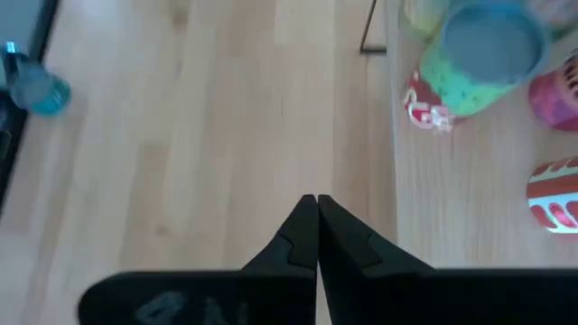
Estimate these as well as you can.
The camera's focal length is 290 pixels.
Input: How far should the jaws open to grab the can at (x=486, y=51) in metres?
Output: approximately 0.061 metres
Input: Work out how far the can at (x=486, y=51) is from the camera's viewpoint. [metres]
Output: approximately 0.186 metres
